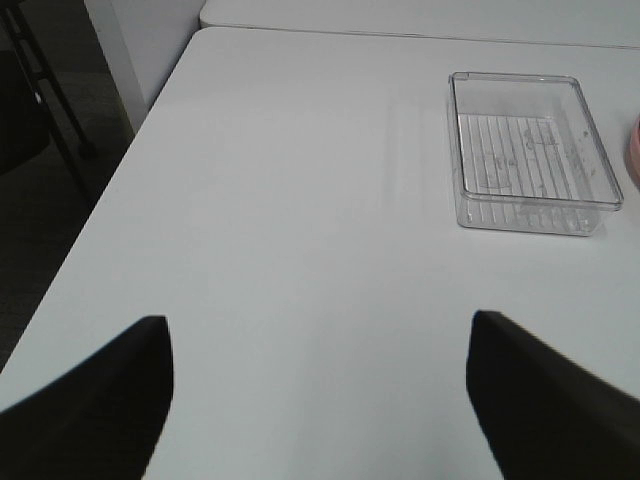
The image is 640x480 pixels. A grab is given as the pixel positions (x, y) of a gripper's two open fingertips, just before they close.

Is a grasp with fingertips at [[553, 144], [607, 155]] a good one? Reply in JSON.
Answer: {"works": true}

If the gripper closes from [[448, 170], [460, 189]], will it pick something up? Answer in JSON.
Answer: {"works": false, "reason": "too_narrow"}

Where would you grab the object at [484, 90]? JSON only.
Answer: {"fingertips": [[430, 151], [473, 154]]}

